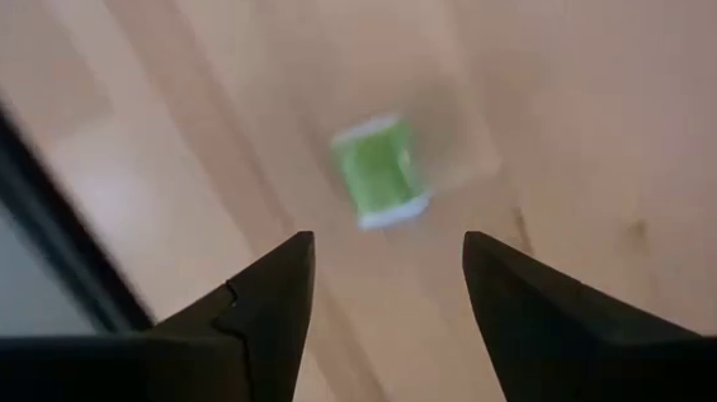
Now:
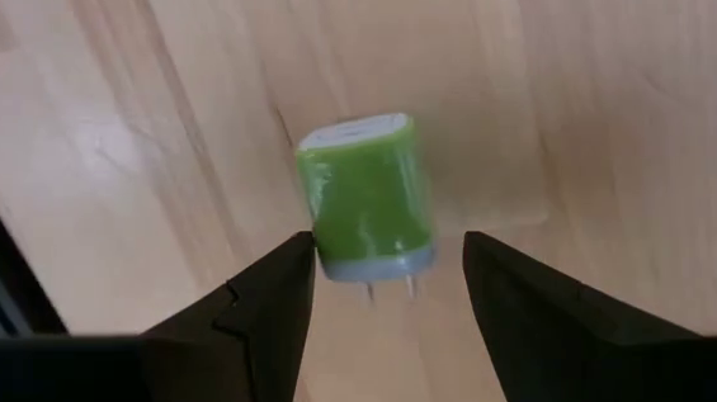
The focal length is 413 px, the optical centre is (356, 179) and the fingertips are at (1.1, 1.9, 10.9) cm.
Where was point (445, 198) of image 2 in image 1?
[428, 159]
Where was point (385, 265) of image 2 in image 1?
[394, 215]
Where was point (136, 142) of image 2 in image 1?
[203, 159]
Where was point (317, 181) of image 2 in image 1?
[342, 167]
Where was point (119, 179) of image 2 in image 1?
[191, 187]
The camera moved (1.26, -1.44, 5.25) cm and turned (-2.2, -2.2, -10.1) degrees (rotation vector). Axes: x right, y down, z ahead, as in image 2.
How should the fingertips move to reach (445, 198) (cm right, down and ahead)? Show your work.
Match in image 1: (428, 159)
Lens distortion: small
With the camera's turn undone = (428, 159) rotated by (2.2, 2.2, 10.1) degrees = (448, 157)
Parallax in y = 157 - 198 = -41 px
Pixels from centre = 157 - 179 = -22 px
Depth = (focal length * move down - pixels from centre * move ahead) / parallax = (413 * (-1.44) - (-22) * 5.25) / (-41) = (-594.72 - (-115.5)) / (-41) = -479.22 / (-41) = 11.7 cm
Right of the camera = (x - centre x) * depth / focal length = (445 - 356) * 11.7 / 413 = 2.5 cm
Down from the camera = (y - centre y) * depth / focal length = (198 - 179) * 11.7 / 413 = 0.5 cm
Offset = (right, down, depth) - fingertips = (2.5, 0.5, 11.7) - (1.1, 1.9, 10.9) = (1.4, -1.4, 0.8) cm
Is that point where the fingertips would close? maybe
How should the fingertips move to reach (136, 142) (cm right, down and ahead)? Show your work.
Match in image 1: (203, 159)
Lens distortion: small
With the camera's turn undone = (203, 159) rotated by (2.2, 2.2, 10.1) degrees = (227, 119)
Parallax in x = 227 - 136 = 91 px
Pixels from centre = 227 - 356 = -129 px
Depth = (focal length * move right - pixels from centre * move ahead) / parallax = (413 * 1.26 - (-129) * 5.25) / 91 = (520.38 - (-677.25)) / 91 = 1197.63 / 91 = 13.2 cm
Right of the camera = (x - centre x) * depth / focal length = (136 - 356) * 13.2 / 413 = -7.0 cm
Down from the camera = (y - centre y) * depth / focal length = (142 - 179) * 13.2 / 413 = -1.2 cm
Offset = (right, down, depth) - fingertips = (-7.0, -1.2, 13.2) - (1.1, 1.9, 10.9) = (-8.1, -3.1, 2.3) cm
Is that point where the fingertips would close? no
